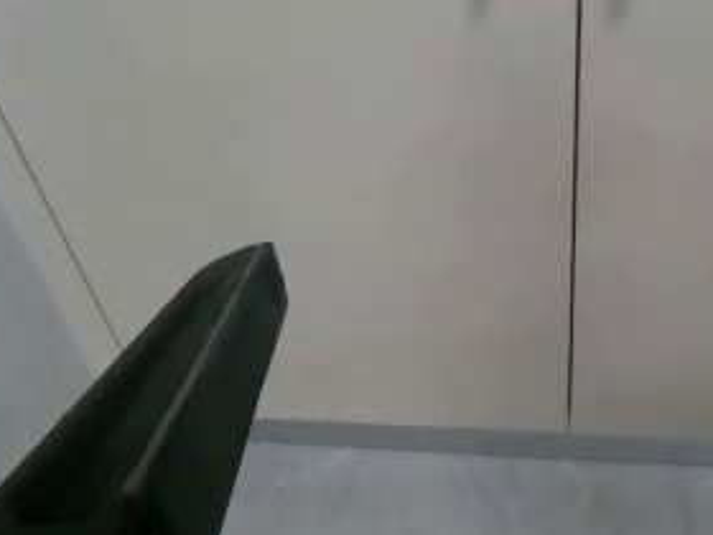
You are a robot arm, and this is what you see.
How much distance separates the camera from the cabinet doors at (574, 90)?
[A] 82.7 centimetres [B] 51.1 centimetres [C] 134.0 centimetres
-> [B] 51.1 centimetres
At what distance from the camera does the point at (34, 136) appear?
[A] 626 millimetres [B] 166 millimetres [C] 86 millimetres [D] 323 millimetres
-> [A] 626 millimetres
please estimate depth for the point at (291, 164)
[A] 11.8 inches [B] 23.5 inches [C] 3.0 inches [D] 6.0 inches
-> [B] 23.5 inches
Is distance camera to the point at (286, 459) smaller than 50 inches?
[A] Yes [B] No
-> [A] Yes
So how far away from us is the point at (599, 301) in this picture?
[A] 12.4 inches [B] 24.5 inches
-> [B] 24.5 inches
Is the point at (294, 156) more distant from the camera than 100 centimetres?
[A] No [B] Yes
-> [A] No
